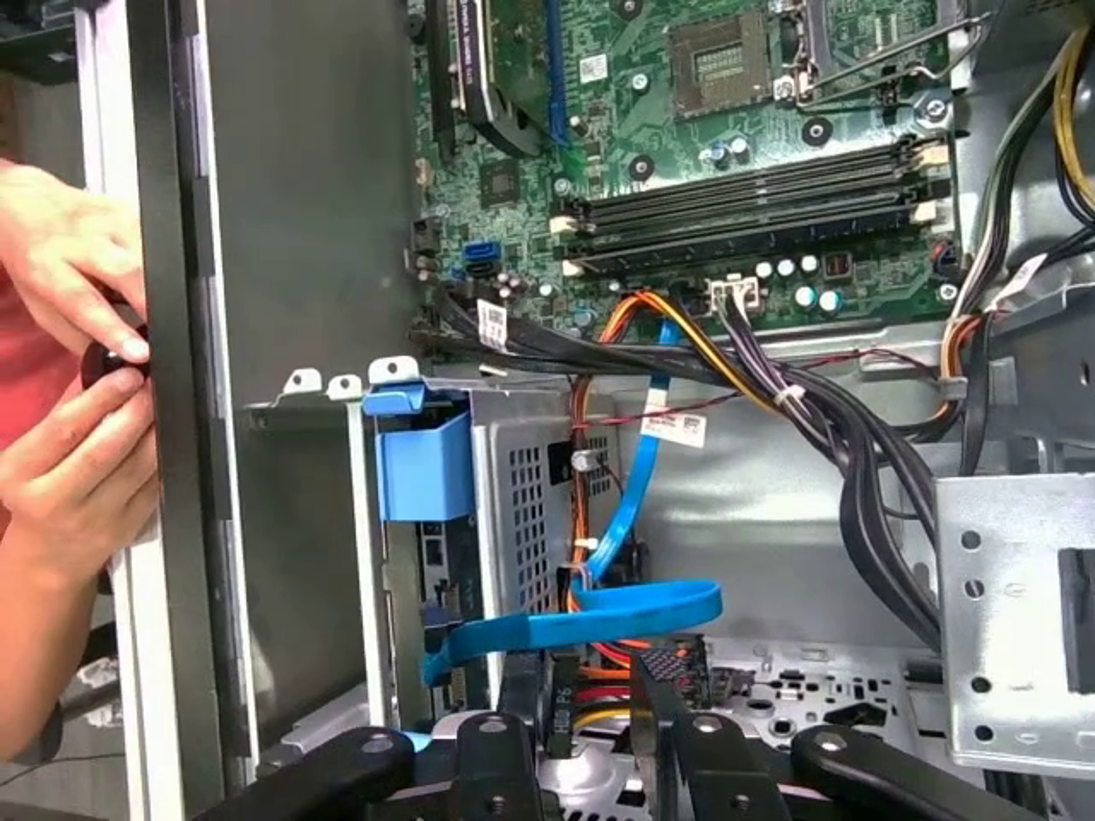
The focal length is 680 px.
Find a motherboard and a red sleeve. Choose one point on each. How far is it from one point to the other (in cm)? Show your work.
Motherboard: pixel (702, 153), depth ≈ 30.3 cm
Red sleeve: pixel (40, 368), depth ≈ 60.4 cm
Difference across the image ≈ 52.9 cm
Depth difference = 60.4 - 30.3 = 30.1 cm
Total distance = √(difference across the image² + depth difference²) = √(52.9² + 30.1²) = 60.9 cm
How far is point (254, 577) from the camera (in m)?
0.22
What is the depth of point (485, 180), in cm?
34.5
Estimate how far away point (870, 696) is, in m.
0.27
